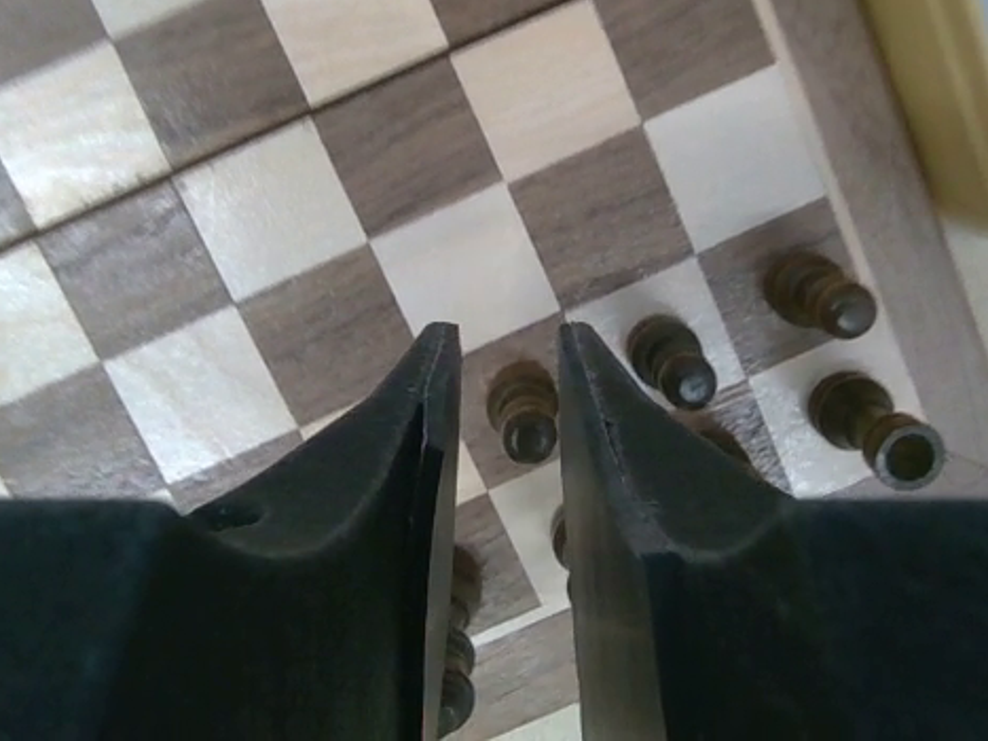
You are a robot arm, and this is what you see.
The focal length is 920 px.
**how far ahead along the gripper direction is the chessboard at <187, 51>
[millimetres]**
63 millimetres.

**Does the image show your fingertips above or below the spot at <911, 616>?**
Above.

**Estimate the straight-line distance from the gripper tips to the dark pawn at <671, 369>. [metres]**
0.040 metres.

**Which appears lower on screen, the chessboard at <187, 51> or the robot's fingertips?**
The robot's fingertips.

